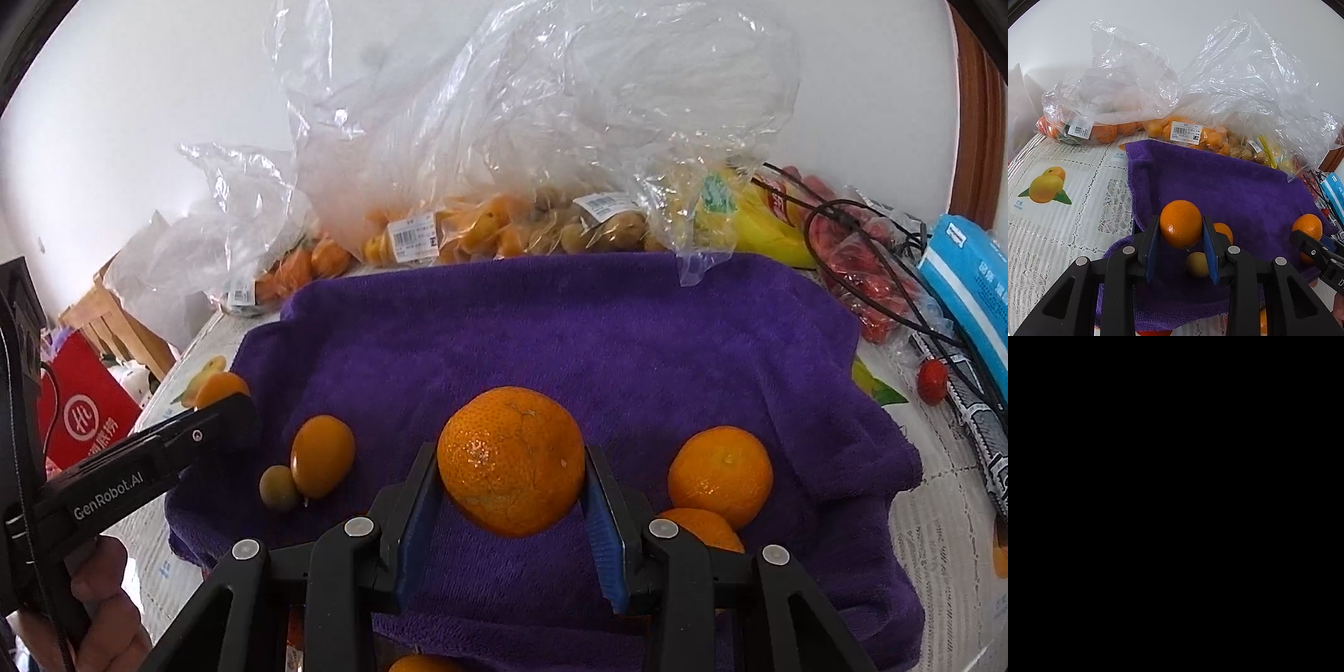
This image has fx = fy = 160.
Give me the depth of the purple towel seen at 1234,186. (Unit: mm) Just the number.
246
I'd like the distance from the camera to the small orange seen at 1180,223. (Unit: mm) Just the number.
98
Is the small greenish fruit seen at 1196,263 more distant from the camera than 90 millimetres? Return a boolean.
True
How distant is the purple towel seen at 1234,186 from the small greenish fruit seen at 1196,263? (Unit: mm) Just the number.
159
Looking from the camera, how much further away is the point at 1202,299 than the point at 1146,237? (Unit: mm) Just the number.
20
